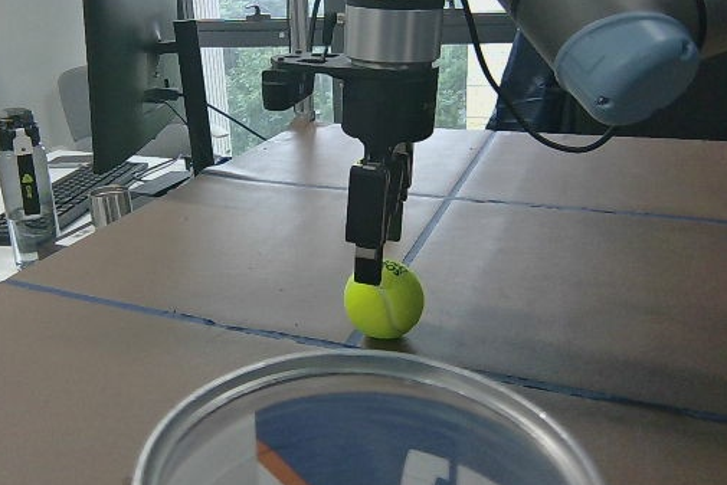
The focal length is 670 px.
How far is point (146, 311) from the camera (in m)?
0.643
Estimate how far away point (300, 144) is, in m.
1.235
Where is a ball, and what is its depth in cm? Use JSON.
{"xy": [383, 310], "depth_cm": 54.3}
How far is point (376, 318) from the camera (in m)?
0.547
